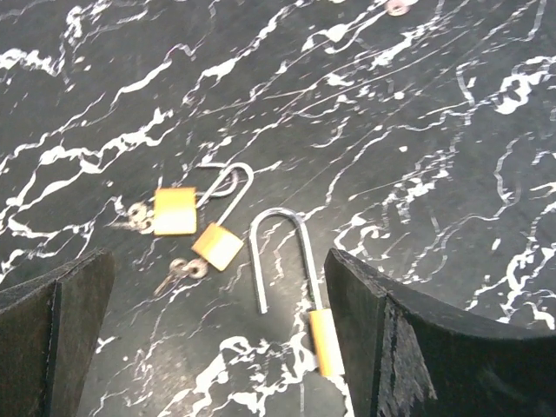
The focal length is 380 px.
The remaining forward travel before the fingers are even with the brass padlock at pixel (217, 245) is 80 mm.
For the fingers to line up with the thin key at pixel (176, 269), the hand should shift 38 mm left.
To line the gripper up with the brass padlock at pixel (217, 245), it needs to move 6 mm left.
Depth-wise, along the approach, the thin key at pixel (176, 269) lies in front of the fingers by 71 mm.
